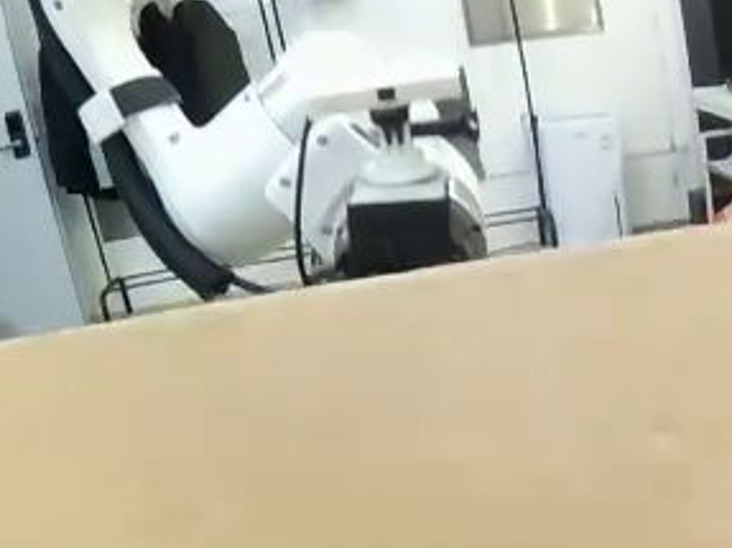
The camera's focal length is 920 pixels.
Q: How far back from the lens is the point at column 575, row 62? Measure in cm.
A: roughly 386.3 centimetres
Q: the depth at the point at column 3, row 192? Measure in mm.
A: roughly 3677 millimetres
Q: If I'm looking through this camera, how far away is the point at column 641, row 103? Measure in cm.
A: roughly 392.5 centimetres
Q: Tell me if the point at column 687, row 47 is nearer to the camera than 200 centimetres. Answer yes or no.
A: no
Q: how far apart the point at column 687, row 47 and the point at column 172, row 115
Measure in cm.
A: roughly 373.8 centimetres
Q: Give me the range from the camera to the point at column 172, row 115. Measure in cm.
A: roughly 58.4 centimetres
